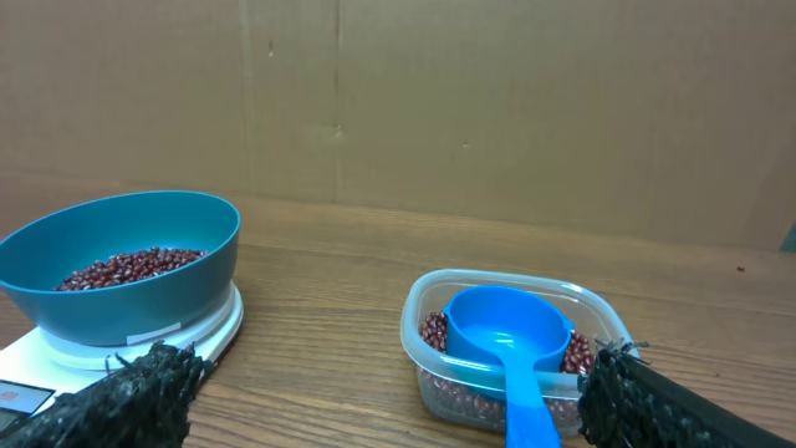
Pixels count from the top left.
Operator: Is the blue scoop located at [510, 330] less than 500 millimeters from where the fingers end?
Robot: Yes.
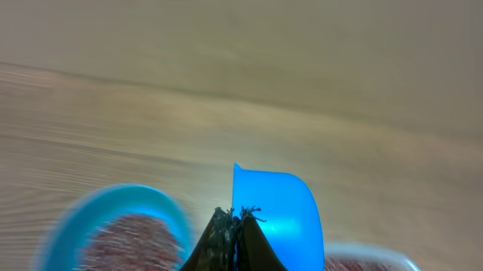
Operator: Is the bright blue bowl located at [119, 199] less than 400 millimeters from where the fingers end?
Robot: Yes.
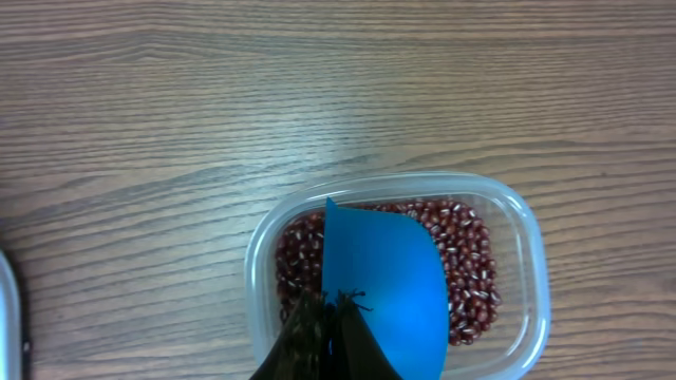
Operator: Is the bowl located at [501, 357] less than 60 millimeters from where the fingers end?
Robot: No.
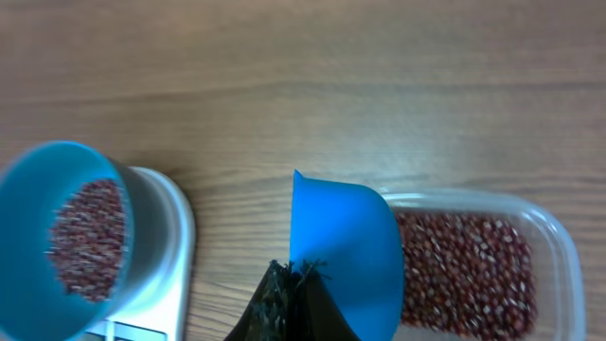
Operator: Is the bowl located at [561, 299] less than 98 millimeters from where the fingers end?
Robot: No.
